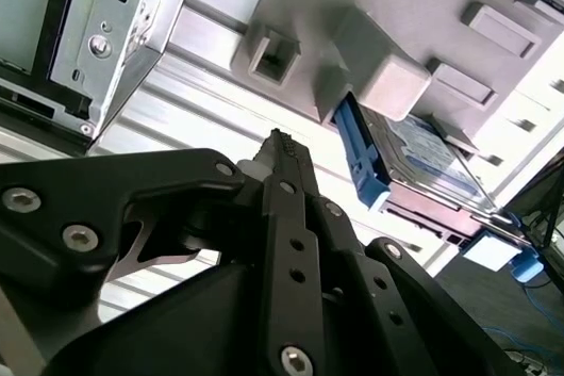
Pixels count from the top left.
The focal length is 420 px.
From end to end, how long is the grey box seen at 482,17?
About 0.063 m, I think.
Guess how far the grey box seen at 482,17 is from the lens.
0.306 m or so.
